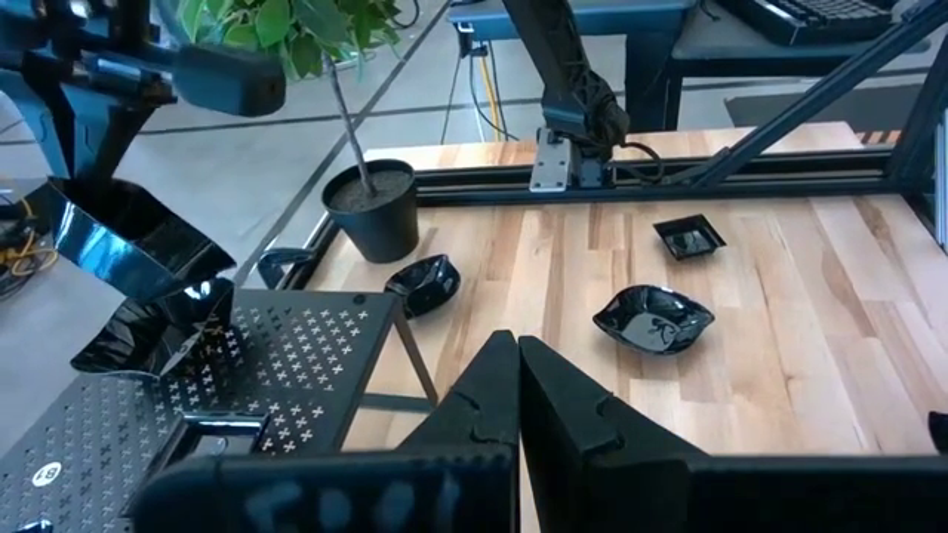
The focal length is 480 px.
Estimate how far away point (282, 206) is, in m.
2.425
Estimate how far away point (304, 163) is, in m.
2.725
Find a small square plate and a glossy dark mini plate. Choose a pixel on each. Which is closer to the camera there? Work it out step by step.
Small square plate: pixel (689, 236), depth ≈ 55.6 cm
Glossy dark mini plate: pixel (653, 319), depth ≈ 46.7 cm
Depths: 46.7 < 55.6
Closer: glossy dark mini plate
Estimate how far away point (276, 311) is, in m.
0.372
